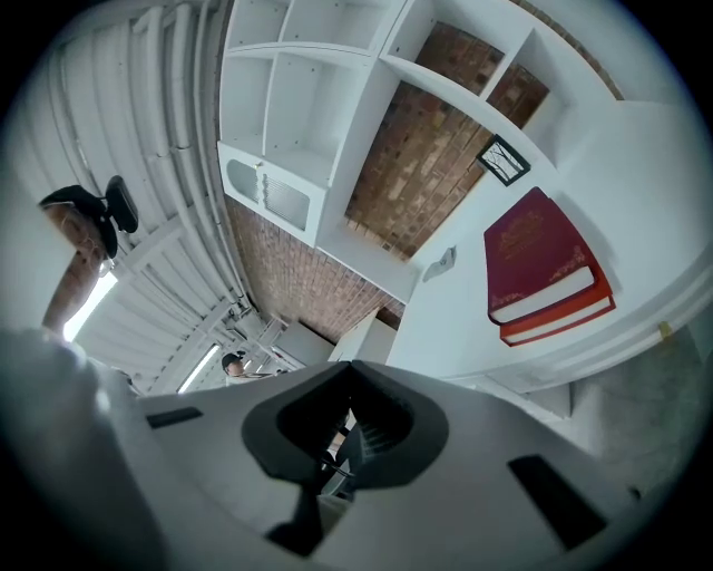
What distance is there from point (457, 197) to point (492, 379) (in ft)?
2.249

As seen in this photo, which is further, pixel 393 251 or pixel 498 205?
pixel 393 251

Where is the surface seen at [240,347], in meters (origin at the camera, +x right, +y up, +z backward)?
(-3.020, -1.735, -3.813)

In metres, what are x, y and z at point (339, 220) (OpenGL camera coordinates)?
(-0.080, 0.323, -0.856)

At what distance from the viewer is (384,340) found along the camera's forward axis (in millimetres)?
1243

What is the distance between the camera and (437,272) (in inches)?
24.77

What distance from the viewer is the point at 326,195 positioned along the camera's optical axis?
1.773ft

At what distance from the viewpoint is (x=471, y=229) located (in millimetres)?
547

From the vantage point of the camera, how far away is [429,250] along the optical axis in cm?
76.4

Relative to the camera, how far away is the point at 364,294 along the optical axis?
1.394m

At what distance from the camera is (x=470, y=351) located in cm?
28.6

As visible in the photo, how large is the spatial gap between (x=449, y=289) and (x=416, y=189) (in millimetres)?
473

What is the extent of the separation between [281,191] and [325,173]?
0.662 feet

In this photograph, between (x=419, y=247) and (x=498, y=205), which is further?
(x=419, y=247)

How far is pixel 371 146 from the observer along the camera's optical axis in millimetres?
620

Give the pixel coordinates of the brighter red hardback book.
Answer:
(562, 319)

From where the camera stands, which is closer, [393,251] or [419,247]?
[419,247]

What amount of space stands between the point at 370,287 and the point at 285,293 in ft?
4.450
